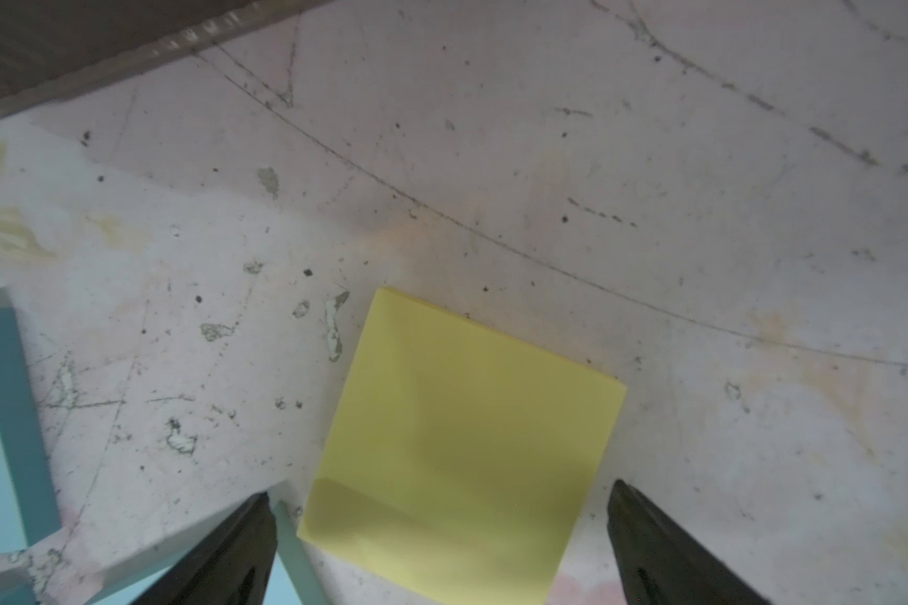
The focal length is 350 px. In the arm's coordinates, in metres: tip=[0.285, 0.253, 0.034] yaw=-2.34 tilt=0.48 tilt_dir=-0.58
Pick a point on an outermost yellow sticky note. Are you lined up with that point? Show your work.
Outermost yellow sticky note: pixel (473, 423)
Going straight down, the gripper lands at: (444, 490)
Gap right in the picture ≈ 0.009 m
Gap up in the picture ≈ 0.020 m
Picture right, in the arm's axes = (cos(yaw), sin(yaw)) = (cos(-2.34), sin(-2.34)) = (-0.696, -0.718)
Picture up, in the arm's axes = (-sin(yaw), cos(yaw)) = (0.718, -0.696)
Move = gap right × picture right + gap up × picture up = 0.009 × (-0.696, -0.718) + 0.020 × (0.718, -0.696) = (0.008, -0.020) m
New position = tip + move = (0.285, 0.253) + (0.008, -0.020) = (0.293, 0.233) m
Distance to move = √(0.008² + (-0.020)²) = 0.022 m
Lined up (within 0.02 m)? 0.022 ≥ 0.02, so no
